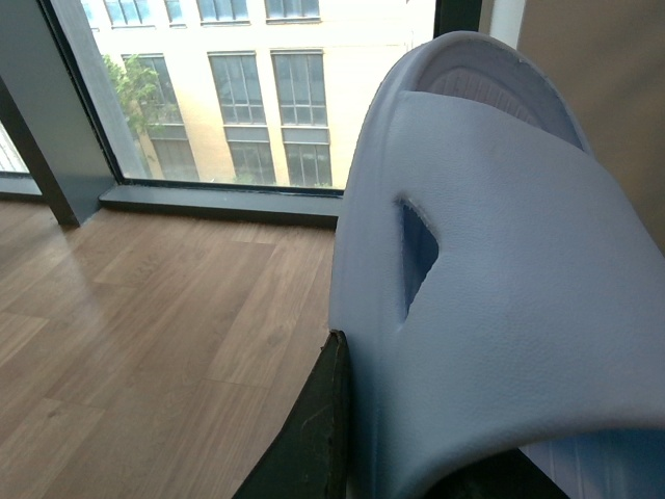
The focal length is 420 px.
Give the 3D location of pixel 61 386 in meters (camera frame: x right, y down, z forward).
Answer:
(-0.496, 0.243, 0.754)

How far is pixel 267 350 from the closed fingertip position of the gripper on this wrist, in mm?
704

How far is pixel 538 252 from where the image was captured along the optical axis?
0.075 m

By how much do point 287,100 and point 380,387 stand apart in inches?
41.16

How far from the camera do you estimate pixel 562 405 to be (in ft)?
0.201

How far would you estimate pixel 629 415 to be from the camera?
0.061 meters

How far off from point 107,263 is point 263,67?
0.626 meters

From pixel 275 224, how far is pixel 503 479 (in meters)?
1.109

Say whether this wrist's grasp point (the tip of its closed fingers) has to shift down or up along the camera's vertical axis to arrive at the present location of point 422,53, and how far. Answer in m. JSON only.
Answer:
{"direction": "up", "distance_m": 0.083}

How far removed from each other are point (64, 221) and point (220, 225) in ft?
1.553

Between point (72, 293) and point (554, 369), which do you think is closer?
point (554, 369)

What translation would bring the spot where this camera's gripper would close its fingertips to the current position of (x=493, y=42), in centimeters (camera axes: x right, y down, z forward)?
(4.9, -9.7, 4.6)

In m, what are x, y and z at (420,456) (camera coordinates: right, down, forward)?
(0.014, 0.032, 0.065)

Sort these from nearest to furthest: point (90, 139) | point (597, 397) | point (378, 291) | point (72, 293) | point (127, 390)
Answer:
1. point (597, 397)
2. point (378, 291)
3. point (127, 390)
4. point (72, 293)
5. point (90, 139)

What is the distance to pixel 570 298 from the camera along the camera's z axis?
7.0 cm

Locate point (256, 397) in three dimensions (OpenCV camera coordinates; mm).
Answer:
(-127, 241, 695)

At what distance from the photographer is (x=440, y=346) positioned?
7.2cm

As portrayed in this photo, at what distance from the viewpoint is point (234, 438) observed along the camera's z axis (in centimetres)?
64.1

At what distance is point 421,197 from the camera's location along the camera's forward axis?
0.291ft

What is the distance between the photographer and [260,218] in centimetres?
114.6

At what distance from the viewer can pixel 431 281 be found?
80 millimetres

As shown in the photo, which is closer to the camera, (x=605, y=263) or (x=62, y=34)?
(x=605, y=263)

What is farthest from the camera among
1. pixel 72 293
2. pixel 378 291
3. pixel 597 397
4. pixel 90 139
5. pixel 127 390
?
pixel 90 139

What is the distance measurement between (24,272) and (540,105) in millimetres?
1233

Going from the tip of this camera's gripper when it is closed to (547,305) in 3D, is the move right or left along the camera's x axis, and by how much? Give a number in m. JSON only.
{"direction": "right", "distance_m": 0.027}

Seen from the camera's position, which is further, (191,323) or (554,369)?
(191,323)

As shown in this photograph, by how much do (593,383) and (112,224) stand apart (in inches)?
53.25
